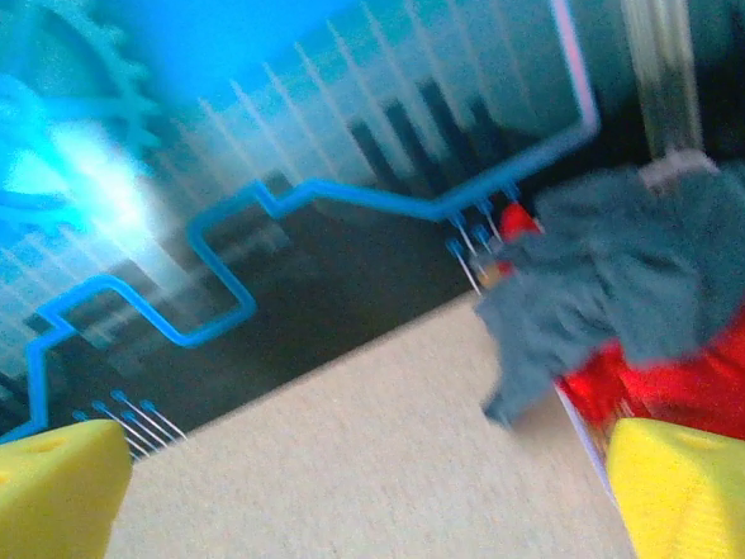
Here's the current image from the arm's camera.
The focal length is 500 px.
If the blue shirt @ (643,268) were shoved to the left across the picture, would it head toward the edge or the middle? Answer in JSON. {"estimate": "the middle"}
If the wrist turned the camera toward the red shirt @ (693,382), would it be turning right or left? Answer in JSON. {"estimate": "right"}
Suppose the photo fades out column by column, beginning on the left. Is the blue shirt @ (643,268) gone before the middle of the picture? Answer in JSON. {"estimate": "no"}
